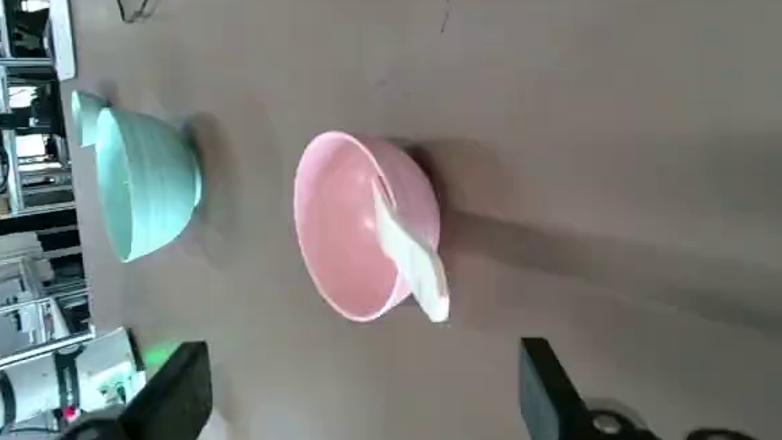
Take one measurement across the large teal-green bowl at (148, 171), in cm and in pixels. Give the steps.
Real size ≈ 16.5 cm
Edges: (138, 114), (160, 246)
Apparent size = √((160 - 138)² + (246 - 114)²) = 134 px
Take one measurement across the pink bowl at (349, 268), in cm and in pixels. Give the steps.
Real size ≈ 11.1 cm
Edges: (366, 140), (366, 320)
Apparent size = 320 - 140 = 180 px
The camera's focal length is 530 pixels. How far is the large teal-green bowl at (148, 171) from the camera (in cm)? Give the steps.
Distance = focal length × real size / apparent size = 530 × 16.5 / 134 = 65.3 cm
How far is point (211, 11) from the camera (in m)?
0.603
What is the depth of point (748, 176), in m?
0.202
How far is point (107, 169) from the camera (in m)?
0.735
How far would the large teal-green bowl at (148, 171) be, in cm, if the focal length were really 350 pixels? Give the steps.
Distance = focal length × real size / apparent size = 350 × 16.5 / 134 = 43.1 cm
